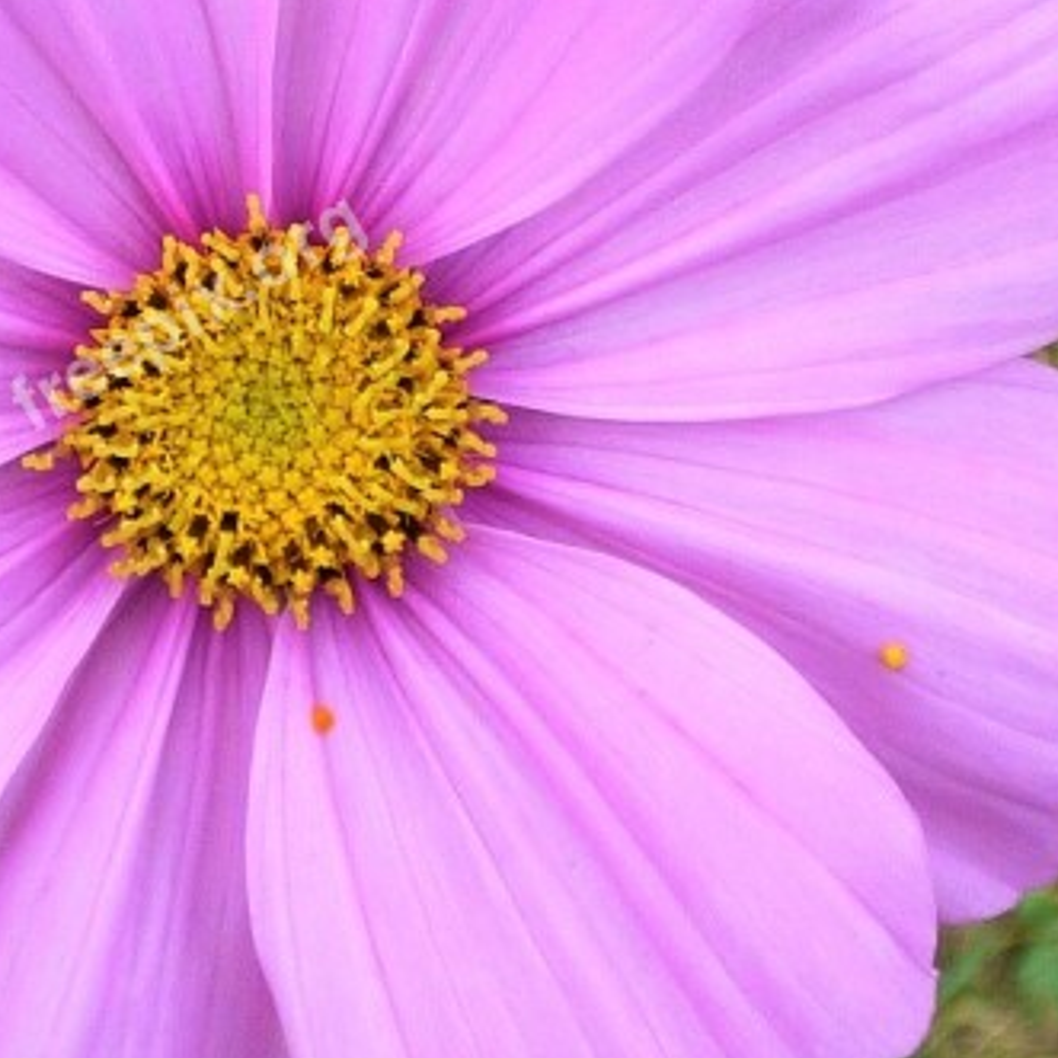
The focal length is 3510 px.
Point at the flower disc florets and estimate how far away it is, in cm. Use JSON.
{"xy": [276, 420], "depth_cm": 14.7}
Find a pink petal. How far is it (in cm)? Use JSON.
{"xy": [576, 909], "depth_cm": 14.1}
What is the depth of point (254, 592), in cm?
14.6
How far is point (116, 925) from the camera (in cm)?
14.2
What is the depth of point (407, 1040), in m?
0.138
